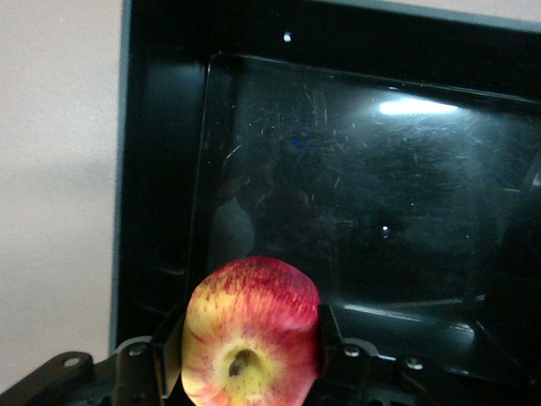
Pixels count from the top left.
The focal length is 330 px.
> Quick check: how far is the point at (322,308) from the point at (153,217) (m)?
Around 0.113 m
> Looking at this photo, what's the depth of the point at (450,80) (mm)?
Around 211 mm
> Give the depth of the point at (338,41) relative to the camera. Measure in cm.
Around 17.6 cm
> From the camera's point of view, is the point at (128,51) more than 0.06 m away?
Yes
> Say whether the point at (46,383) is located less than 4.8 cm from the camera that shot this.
No
